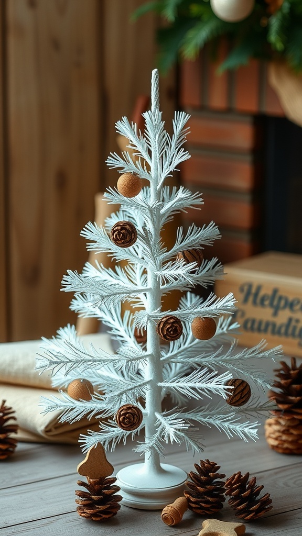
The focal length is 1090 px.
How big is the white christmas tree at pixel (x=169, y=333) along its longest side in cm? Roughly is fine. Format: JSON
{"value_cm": 40}

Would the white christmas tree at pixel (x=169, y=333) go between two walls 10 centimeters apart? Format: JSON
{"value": false}

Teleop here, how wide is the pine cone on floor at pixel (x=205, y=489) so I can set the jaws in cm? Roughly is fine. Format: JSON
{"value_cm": 4}

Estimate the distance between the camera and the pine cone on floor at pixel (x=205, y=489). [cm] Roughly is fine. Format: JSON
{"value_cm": 100}

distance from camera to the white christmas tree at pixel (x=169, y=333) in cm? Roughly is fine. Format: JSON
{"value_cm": 97}

